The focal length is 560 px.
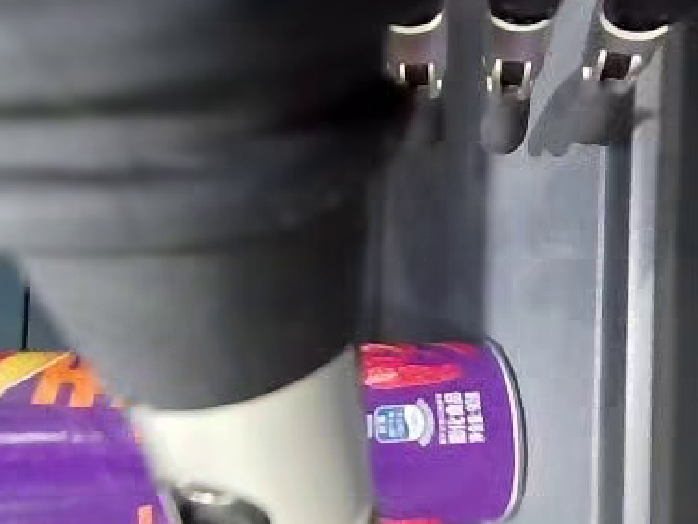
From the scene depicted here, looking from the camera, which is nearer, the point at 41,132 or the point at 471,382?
the point at 41,132

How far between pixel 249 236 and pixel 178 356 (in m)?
0.019

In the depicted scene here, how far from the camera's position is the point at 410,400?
182 millimetres

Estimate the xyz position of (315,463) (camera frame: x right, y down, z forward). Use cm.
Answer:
(-0.4, 2.8, 7.9)

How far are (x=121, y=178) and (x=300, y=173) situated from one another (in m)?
0.016

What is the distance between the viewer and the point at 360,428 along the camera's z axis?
0.084 m

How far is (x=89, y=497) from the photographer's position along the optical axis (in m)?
0.158

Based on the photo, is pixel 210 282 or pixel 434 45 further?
pixel 434 45

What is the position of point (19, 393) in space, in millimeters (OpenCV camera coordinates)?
(-87, 35, 163)

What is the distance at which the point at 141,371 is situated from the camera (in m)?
0.070

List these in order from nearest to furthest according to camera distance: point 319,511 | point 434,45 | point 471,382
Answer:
point 319,511 < point 434,45 < point 471,382

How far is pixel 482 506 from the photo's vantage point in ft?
0.604

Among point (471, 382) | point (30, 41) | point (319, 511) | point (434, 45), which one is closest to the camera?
point (30, 41)

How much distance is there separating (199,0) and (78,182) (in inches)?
0.81

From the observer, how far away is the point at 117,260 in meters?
0.059

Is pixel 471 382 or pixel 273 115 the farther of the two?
pixel 471 382

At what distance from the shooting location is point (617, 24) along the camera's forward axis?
0.115m

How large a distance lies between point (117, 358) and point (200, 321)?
0.043 feet

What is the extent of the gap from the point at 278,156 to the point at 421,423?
0.143 meters

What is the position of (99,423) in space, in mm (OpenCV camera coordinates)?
(-66, 43, 160)

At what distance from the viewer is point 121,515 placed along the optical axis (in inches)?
6.30

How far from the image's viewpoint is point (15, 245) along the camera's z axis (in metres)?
0.060
